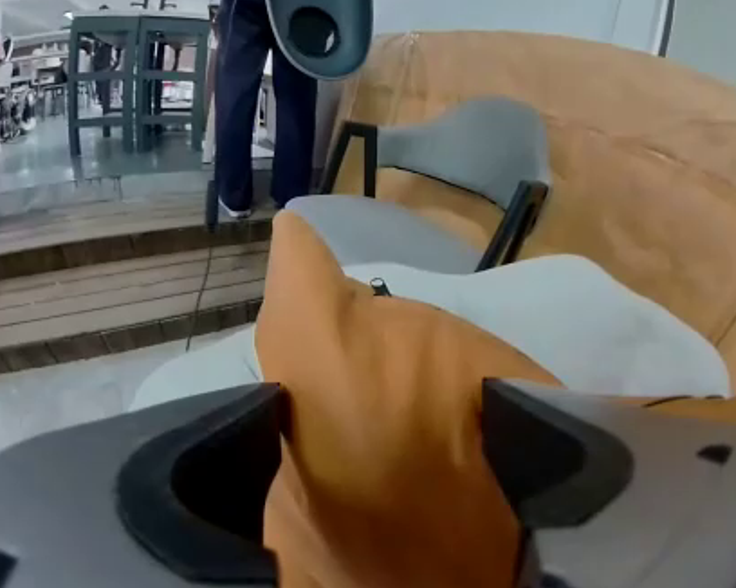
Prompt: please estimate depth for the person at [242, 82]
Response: roughly 673 mm

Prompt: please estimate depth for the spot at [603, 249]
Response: roughly 516 mm

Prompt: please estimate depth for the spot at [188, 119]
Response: roughly 1223 mm

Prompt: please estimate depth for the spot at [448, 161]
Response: roughly 656 mm

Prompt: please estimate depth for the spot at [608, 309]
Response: roughly 257 mm

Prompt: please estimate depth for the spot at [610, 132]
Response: roughly 414 mm

